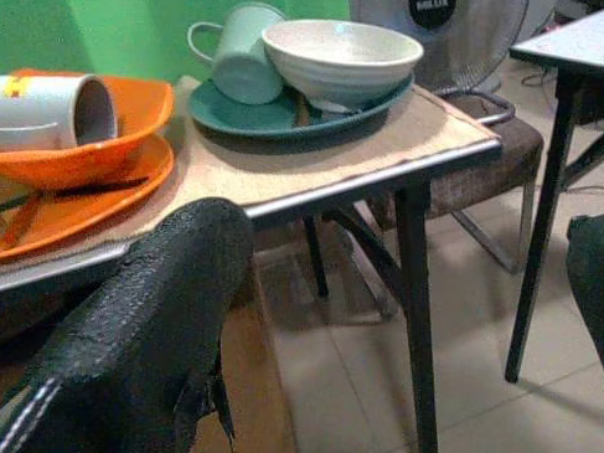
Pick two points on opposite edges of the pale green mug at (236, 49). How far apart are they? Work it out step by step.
Actual span: about 9.1 cm
Edge pixels: (236, 6), (236, 101)
Span in pixels = 101 - 6 = 95 px
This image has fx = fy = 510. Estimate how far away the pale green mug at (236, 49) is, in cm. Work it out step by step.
Depth = focal length * actual span / span in pixels = 510 * 9.1 / 95 = 48.9 cm
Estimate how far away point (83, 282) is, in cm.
31.5
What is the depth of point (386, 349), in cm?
100.6
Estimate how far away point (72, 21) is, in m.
0.522
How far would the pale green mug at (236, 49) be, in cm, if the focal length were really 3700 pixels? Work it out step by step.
Depth = focal length * actual span / span in pixels = 3700 * 9.1 / 95 = 354.4 cm
